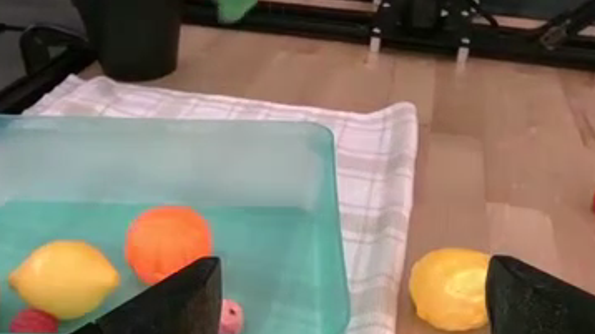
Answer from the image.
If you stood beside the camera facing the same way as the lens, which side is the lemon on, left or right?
left
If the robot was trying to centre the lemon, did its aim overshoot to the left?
no
